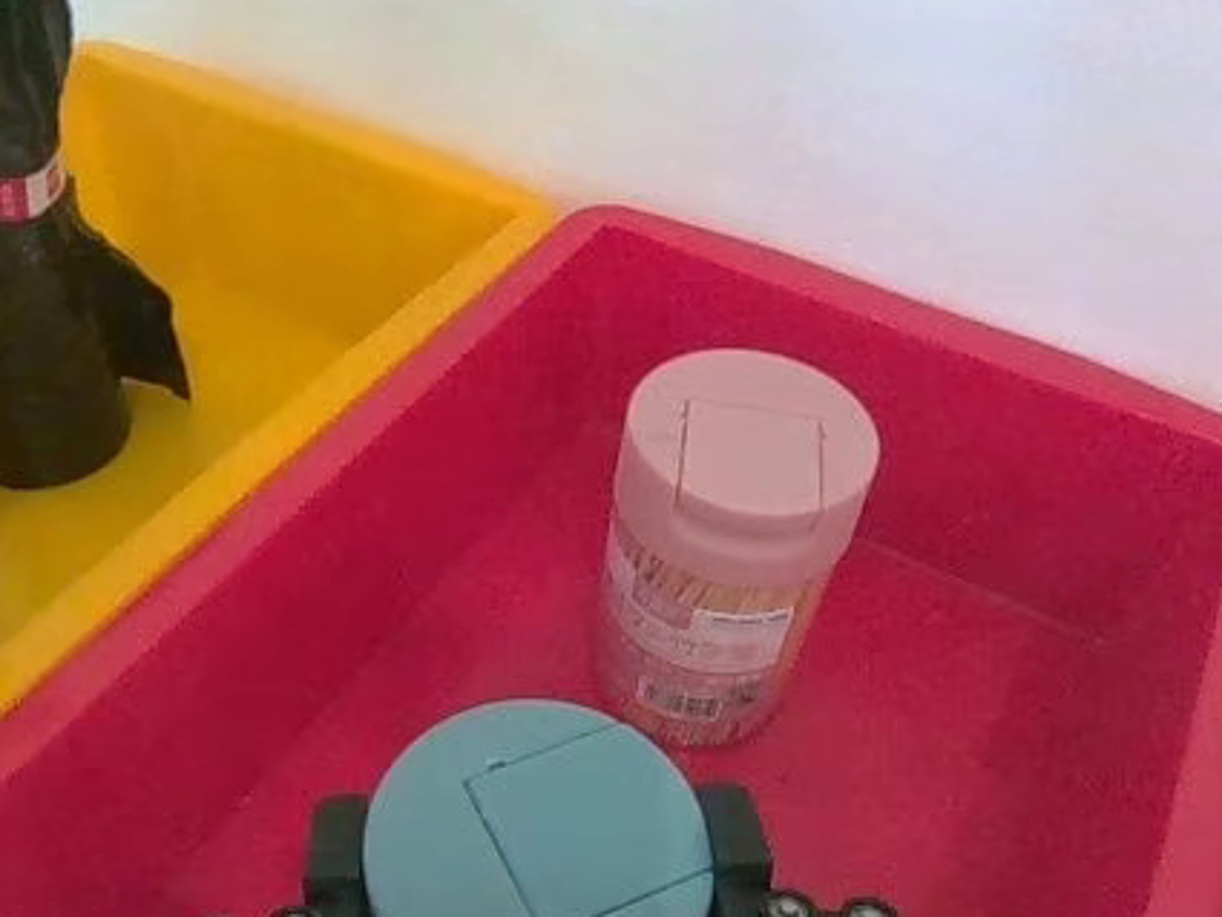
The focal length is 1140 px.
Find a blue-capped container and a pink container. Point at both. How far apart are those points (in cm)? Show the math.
Blue-capped container: at (527, 814), depth: about 15.7 cm
Pink container: at (728, 541), depth: about 21.3 cm
Difference across the image: about 5.7 cm
Depth difference = 21.3 - 15.7 = 5.6 cm
Distance = sqrt(difference across the image^2 + depth difference^2) = sqrt(5.7^2 + 5.6^2) = 8.0 cm
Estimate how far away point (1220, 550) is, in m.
0.23
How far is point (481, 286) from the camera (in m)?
0.28
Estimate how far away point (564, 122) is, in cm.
30.7
